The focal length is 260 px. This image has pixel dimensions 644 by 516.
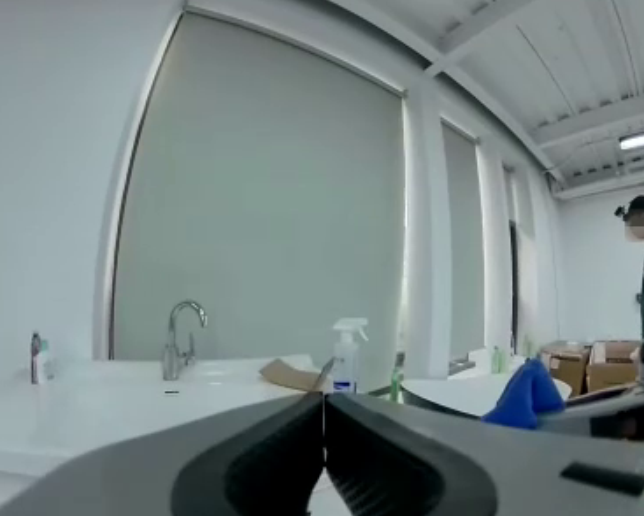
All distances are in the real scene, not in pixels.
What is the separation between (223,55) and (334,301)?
1.427 m

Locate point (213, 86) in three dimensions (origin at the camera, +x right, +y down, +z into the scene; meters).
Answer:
(-0.528, -0.840, 1.118)

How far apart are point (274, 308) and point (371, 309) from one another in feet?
1.904

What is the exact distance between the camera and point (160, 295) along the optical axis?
0.946 m

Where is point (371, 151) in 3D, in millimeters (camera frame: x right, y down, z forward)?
(307, -669, 1588)

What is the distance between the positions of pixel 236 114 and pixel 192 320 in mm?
970

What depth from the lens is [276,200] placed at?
1238 mm

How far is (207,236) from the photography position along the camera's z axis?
1066 millimetres

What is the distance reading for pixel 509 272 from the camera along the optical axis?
2.108 meters

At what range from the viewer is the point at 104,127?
748 mm

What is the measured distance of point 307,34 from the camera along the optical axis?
134.2 centimetres

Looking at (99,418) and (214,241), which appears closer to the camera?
(99,418)

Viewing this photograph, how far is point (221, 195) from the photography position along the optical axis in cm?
111.1

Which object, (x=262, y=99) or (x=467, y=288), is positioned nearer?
(x=262, y=99)

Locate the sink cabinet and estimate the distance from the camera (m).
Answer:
(100,411), 0.457 m

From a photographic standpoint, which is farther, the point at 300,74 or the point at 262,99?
the point at 300,74

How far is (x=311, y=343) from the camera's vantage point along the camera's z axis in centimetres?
126.4

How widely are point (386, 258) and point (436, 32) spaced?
1700 millimetres
